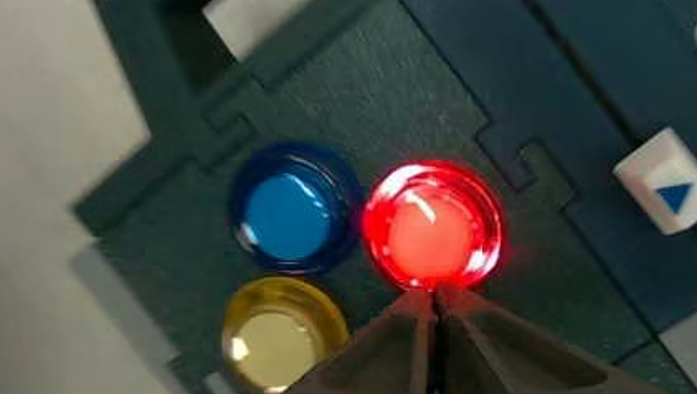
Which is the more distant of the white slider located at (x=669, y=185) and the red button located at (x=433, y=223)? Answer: The red button
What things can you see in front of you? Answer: I can see three round buttons on a dark panel, a white piece with a triangle on it, and the tips of my gripper.
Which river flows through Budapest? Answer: The Danube
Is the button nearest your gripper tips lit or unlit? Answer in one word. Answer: Lit
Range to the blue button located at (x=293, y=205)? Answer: 6.5 inches
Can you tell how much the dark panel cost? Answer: No, I can't tell its price.
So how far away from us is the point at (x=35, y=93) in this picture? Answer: 10.9 inches
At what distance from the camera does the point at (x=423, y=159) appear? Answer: 6.4 inches
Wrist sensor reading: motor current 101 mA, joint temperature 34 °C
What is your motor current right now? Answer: My motor current is 101 mA.
